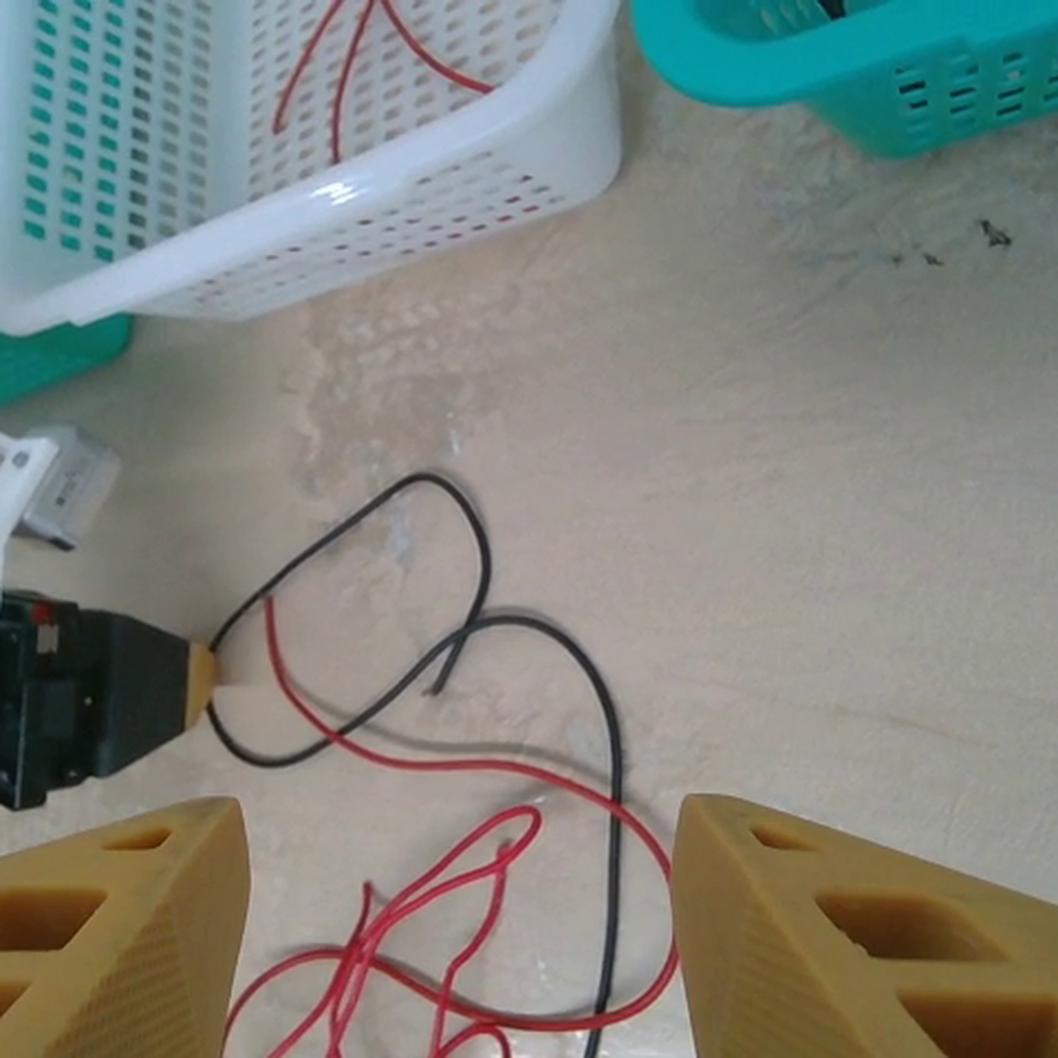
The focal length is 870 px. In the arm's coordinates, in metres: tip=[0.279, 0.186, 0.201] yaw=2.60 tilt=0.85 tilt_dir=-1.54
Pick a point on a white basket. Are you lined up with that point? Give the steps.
White basket: at (139, 188)
Spot straight below the gripper: (805, 760)
Offset right in the image: about -0.247 m
Offset up in the image: about 0.236 m
Image right, in the arm's axes = (cos(yaw), sin(yaw)) = (cos(2.60), sin(2.60)) = (-0.857, 0.516)
Image up, in the arm's axes = (-sin(yaw), cos(yaw)) = (-0.516, -0.857)
Move = offset right * image right + offset up * image up = -0.247 * (-0.857, 0.516) + 0.236 * (-0.516, -0.857) = (0.090, -0.330) m
Target = tip + move = (0.279, 0.186) + (0.090, -0.330) = (0.369, -0.144) m
Length of the move = sqrt(0.090^2 + (-0.330)^2) = 0.342 m
Lined up (within 0.02 m)? 0.342 >= 0.02, so no
